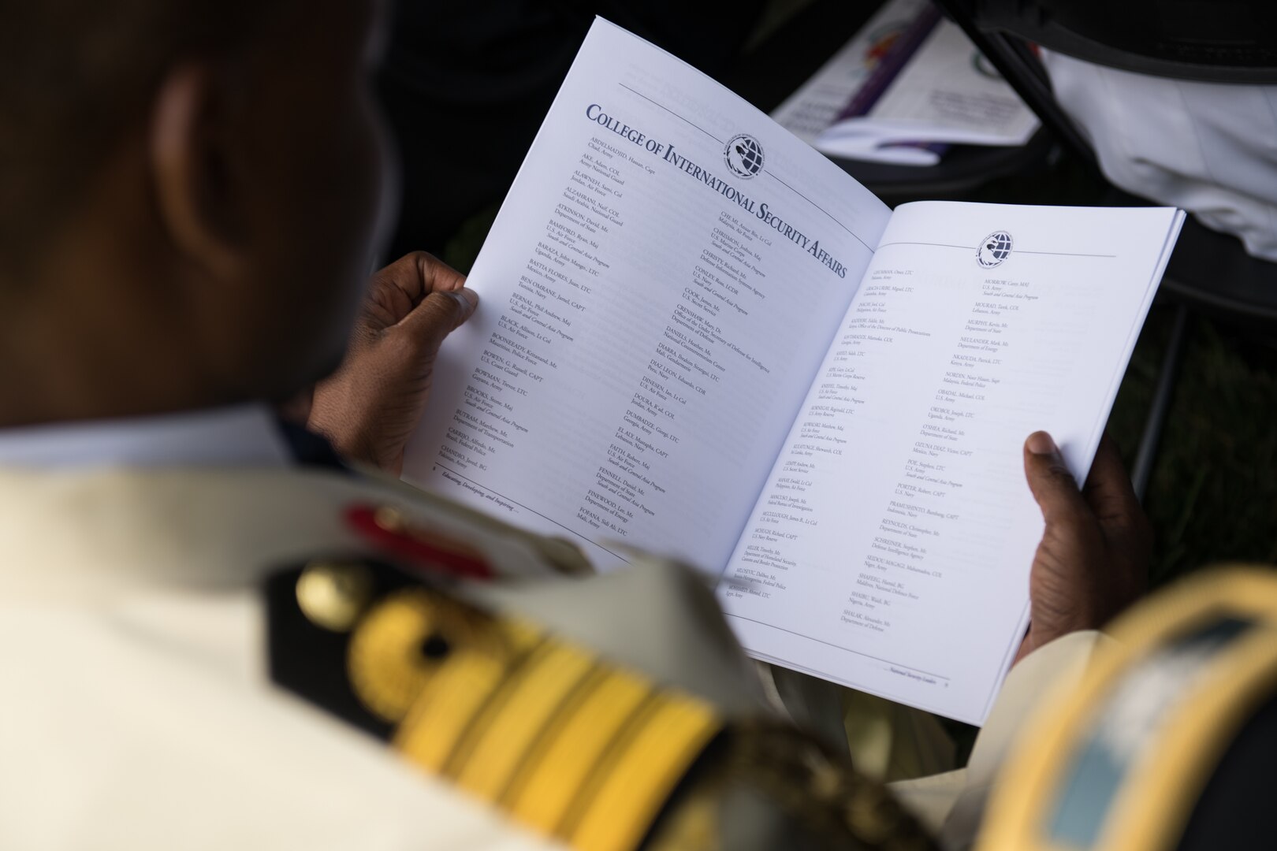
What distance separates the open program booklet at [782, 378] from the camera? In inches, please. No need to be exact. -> Close to 39 in.
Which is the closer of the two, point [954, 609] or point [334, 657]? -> Point [334, 657], it seems.
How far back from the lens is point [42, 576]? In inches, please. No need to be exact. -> About 24 in.
